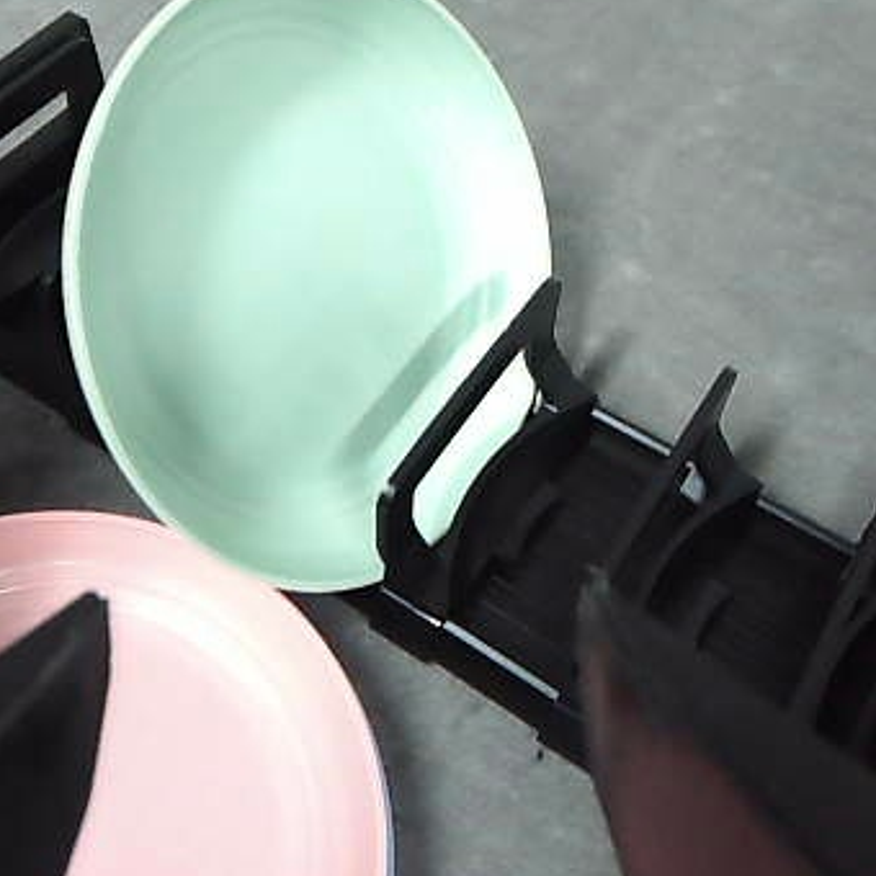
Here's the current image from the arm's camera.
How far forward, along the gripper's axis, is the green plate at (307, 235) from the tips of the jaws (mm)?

271

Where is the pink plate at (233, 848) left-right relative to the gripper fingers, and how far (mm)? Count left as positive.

+33

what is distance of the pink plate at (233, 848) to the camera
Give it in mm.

345

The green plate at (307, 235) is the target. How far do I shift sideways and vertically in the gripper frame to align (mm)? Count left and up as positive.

(+12, -33)

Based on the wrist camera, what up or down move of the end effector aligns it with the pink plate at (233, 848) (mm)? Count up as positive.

-191

